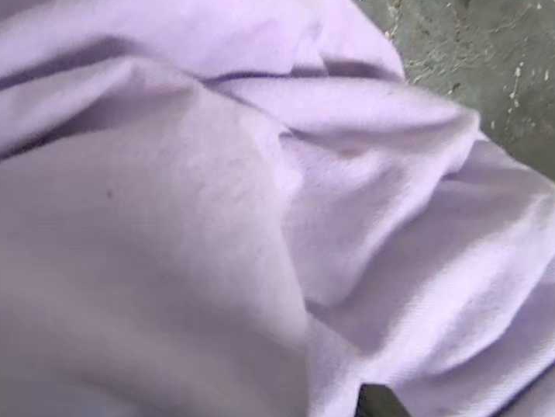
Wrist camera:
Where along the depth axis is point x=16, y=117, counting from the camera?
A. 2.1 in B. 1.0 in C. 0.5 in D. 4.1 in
D
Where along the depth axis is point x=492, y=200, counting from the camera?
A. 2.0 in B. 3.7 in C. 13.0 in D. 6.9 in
D
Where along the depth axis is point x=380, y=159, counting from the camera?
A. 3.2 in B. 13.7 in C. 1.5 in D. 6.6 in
D
